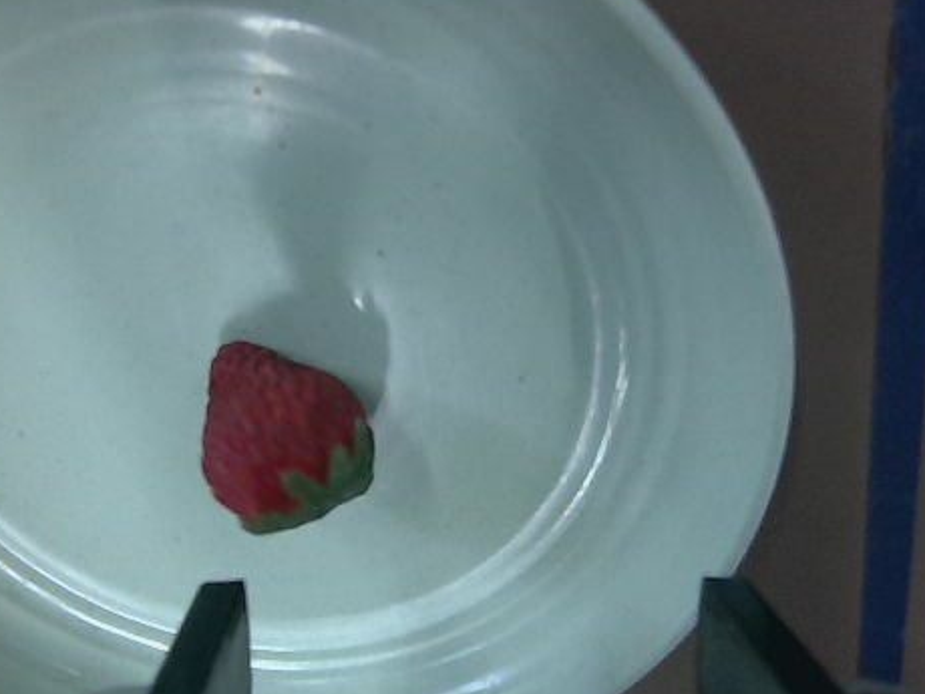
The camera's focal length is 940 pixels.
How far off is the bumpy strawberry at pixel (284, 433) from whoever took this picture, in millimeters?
around 171 mm

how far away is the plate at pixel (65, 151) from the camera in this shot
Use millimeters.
around 163 mm

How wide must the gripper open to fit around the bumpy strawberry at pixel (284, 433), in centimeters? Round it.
around 3 cm

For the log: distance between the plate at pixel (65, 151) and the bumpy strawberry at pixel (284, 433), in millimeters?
around 62 mm

